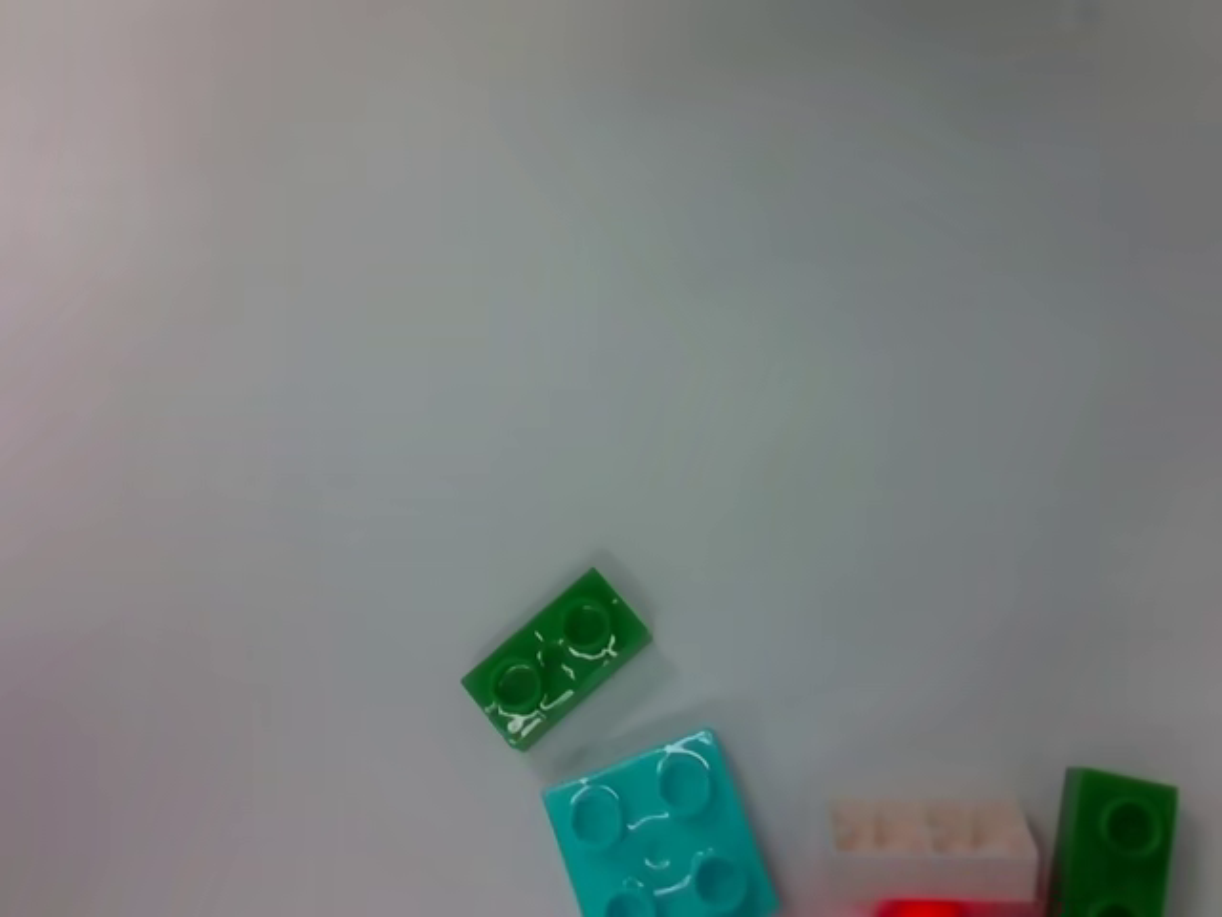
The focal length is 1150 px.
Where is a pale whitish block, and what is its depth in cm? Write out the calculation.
Location: (936, 853)
Edge pixels: (833, 850), (1035, 850)
Size in pixels = 1035 - 833 = 202 px
Physical size ≈ 3.2 cm
Distance = focal length · physical size / size in pixels = 1150 · 3.2 / 202 = 18.2 cm
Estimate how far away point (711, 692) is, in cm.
20.6
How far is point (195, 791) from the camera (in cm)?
21.1
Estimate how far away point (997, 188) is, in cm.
22.6
